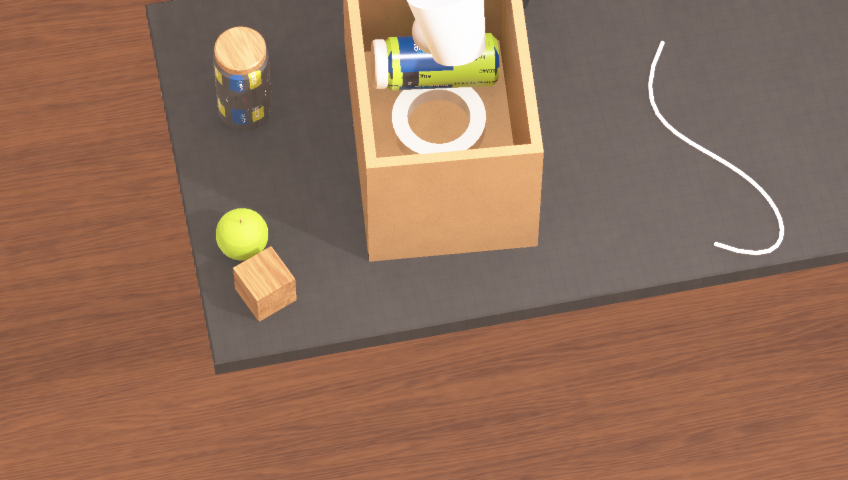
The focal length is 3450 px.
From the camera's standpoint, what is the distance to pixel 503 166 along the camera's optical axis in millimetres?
3893

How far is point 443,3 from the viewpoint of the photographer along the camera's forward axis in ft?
13.21

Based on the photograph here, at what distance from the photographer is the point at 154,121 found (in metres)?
5.19

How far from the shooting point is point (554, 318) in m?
5.04

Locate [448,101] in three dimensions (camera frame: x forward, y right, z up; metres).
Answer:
(4.160, 0.030, 0.167)

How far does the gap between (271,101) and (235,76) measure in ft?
0.36

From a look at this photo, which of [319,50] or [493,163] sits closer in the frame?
[493,163]

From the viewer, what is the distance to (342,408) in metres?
4.96

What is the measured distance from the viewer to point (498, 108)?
4.16 m

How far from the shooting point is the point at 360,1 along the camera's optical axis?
4.09 m

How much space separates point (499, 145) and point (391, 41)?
182 mm

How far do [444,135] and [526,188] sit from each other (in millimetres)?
225

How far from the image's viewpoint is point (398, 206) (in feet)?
12.96

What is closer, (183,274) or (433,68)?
(433,68)

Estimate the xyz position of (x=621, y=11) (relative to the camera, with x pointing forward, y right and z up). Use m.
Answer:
(4.226, 0.242, 0.280)

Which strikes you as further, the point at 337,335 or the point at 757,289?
the point at 757,289

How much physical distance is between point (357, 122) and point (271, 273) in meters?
0.20
